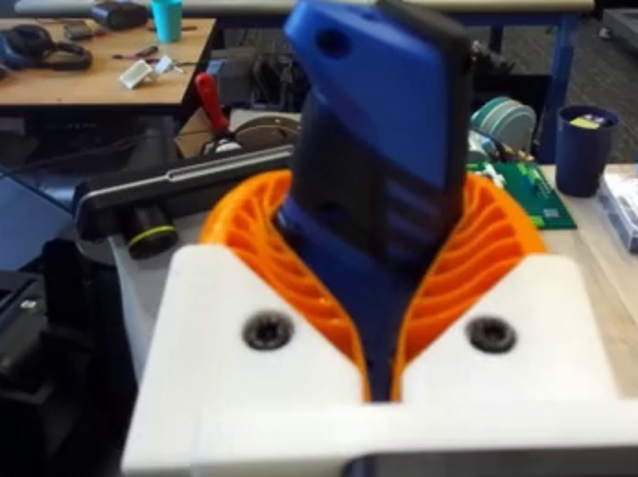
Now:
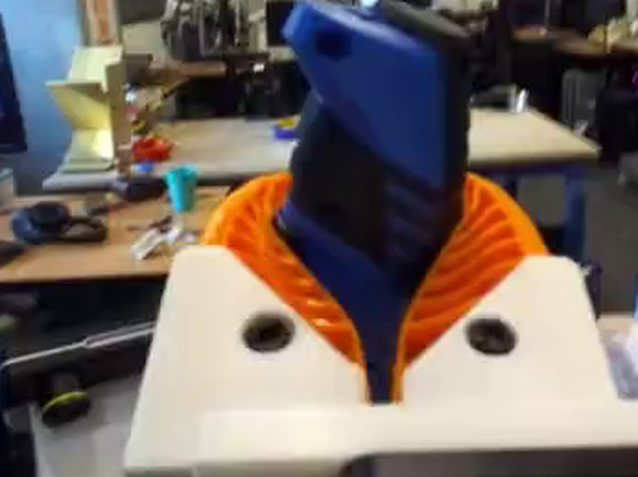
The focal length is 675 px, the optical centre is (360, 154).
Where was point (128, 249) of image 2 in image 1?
[116, 78]
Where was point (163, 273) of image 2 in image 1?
[154, 105]
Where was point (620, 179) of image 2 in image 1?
[601, 32]
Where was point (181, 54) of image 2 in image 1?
out of view
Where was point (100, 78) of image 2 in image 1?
out of view
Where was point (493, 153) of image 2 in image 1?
out of view
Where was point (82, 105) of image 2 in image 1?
out of view
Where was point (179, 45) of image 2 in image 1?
out of view
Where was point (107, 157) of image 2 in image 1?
out of view
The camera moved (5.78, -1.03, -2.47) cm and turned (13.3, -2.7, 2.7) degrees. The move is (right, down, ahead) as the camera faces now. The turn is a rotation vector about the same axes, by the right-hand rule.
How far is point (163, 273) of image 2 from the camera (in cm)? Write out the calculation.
Match in image 1: (154, 105)
Lens distortion: small
Without the rotation = (154, 105) rotated by (-13.3, 2.7, -2.7) degrees = (188, 271)
Disparity in x = 188 - 163 = 25 px
Pixels from centre = 188 - 360 = -172 px
Depth = (focal length × move right - pixels from centre × move ahead) / disparity = (675 × 5.78 - (-172) × (-2.47)) / 25 = (3901.5 - 424.84) / 25 = 3476.66 / 25 = 139.1 cm
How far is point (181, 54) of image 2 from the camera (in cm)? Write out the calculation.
Match in image 1: out of view, so can't triangulate
Depth by eye ≈ 502.2 cm
